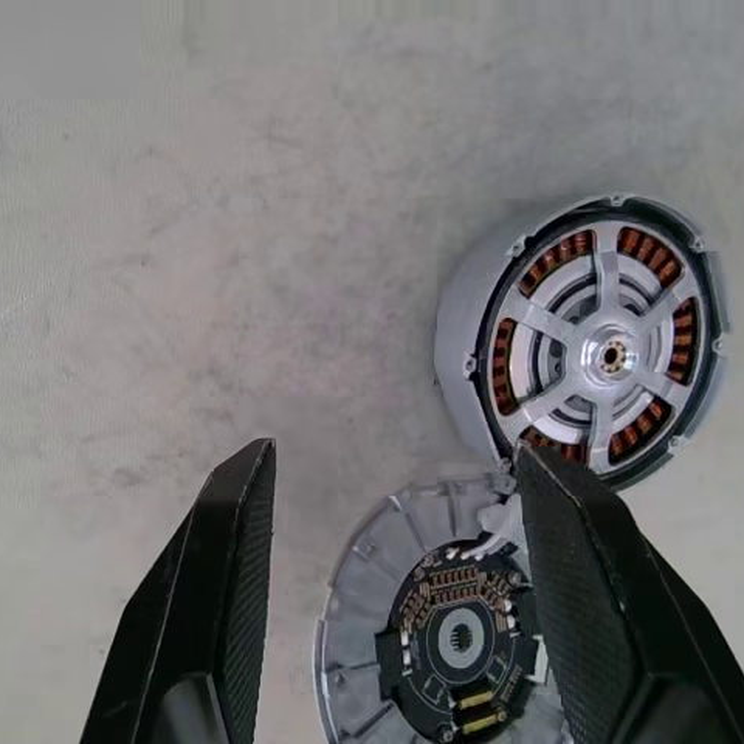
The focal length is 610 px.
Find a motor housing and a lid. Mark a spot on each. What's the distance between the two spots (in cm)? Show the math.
Motor housing: pixel (594, 343), depth ≈ 16.1 cm
Lid: pixel (439, 619), depth ≈ 14.3 cm
Gap across the image ≈ 7.9 cm
Depth gap = 16.1 − 14.3 = 1.8 cm
Distance = √(gap across the image² + depth gap²) = √(7.9² + 1.8²) = 8.1 cm
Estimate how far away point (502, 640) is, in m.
0.146
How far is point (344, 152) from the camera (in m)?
0.165
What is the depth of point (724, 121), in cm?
20.2
